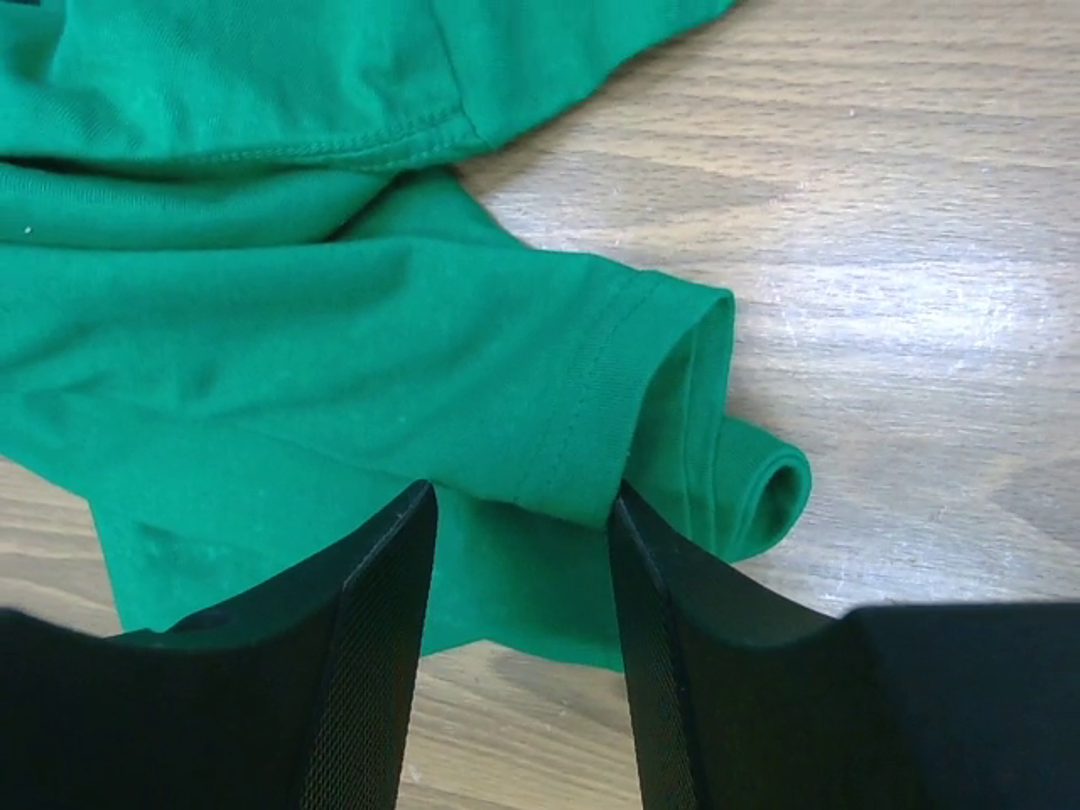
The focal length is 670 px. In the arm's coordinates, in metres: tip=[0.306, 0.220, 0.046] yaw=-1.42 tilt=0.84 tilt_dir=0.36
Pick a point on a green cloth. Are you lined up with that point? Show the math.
Green cloth: at (267, 321)
Where the gripper would land if lowered straight down: (518, 495)
Offset right in the image ≈ -0.062 m
Offset up in the image ≈ 0.041 m
Image right, in the arm's axes = (cos(yaw), sin(yaw)) = (cos(-1.42), sin(-1.42)) = (0.150, -0.989)
Image up, in the arm's axes = (-sin(yaw), cos(yaw)) = (0.989, 0.150)
Move = offset right × image right + offset up × image up = -0.062 × (0.150, -0.989) + 0.041 × (0.989, 0.150) = (0.031, 0.067) m
Goal = tip + move = (0.306, 0.220) + (0.031, 0.067) = (0.337, 0.287) m
Distance to move = √(0.031² + 0.067²) = 0.074 m
Lined up (within 0.02 m)? 0.074 ≥ 0.02, so no
